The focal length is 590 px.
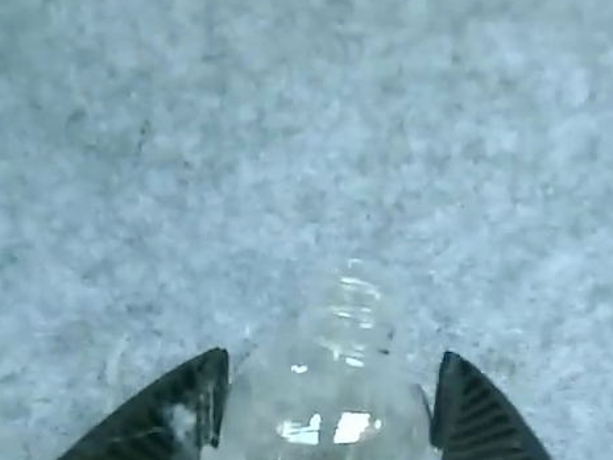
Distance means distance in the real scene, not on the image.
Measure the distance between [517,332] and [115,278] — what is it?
0.09 metres

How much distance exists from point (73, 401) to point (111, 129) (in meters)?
0.06

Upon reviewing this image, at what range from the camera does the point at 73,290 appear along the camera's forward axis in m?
0.13

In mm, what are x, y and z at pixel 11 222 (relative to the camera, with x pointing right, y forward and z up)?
(-62, 124, 2)

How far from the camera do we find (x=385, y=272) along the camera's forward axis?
129 millimetres

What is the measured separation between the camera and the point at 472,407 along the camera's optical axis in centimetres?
10.4

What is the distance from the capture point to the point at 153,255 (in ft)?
0.41

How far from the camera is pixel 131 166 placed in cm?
12.2

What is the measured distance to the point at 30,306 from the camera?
129 mm

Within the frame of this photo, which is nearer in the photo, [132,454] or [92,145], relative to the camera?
[132,454]

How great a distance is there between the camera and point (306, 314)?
131 mm

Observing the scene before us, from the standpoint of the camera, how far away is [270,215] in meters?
0.12

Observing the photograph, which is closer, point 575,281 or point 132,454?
point 132,454

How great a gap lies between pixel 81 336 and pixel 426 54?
0.09 metres

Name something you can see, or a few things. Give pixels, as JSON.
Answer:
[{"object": "clear uncapped bottle", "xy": [330, 456]}]

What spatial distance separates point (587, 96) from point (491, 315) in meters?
0.05

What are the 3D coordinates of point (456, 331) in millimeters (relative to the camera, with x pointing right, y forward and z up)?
(33, 133, -23)
